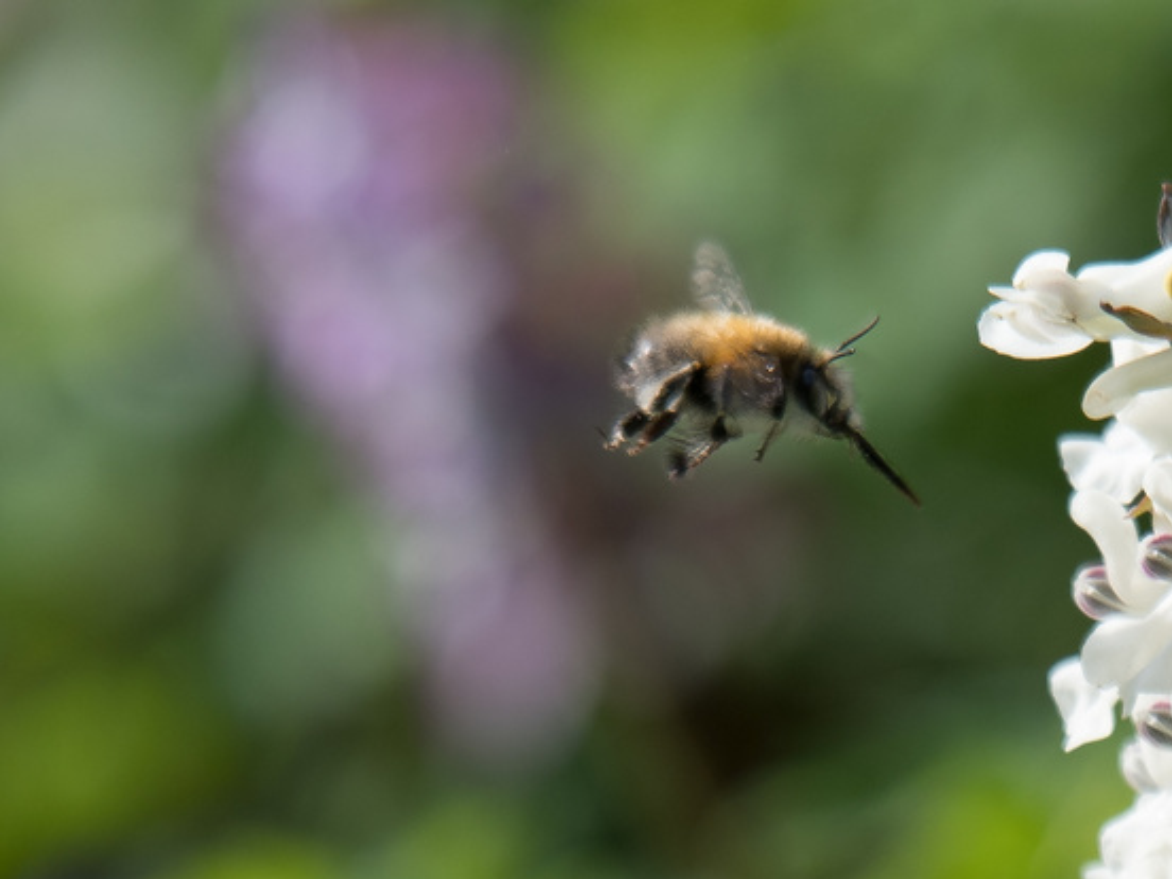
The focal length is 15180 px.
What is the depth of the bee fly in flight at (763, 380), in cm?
125.2
